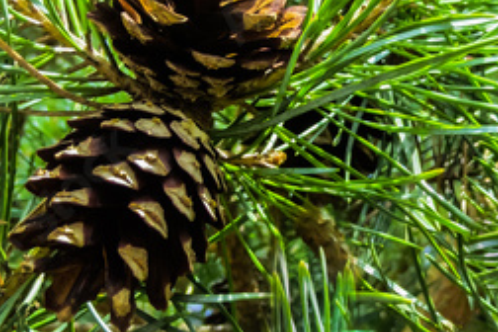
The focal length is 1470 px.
[request] Give the depth of the pine cone at [121, 208] relative to the camera.
[reply] About 11.2 in
[request] What's the 3D distance the pine cone at [121, 208] to the point at [188, 26]?
[reply] About 1.6 in
[request] How far off is the point at [188, 26] from whoever took this picture?
[reply] About 11.6 in
[request] Can you estimate how far the point at [111, 170] is from the point at [325, 4]?
[reply] About 2.2 in
[request] In this picture, how far from the camera is the point at [111, 170]?
[reply] About 10.9 in
[request] In this picture, how far from the camera is the point at [325, 4]?
[reply] About 11.6 in
[request] From the camera, how far is the point at [159, 22]?
[reply] About 11.5 in
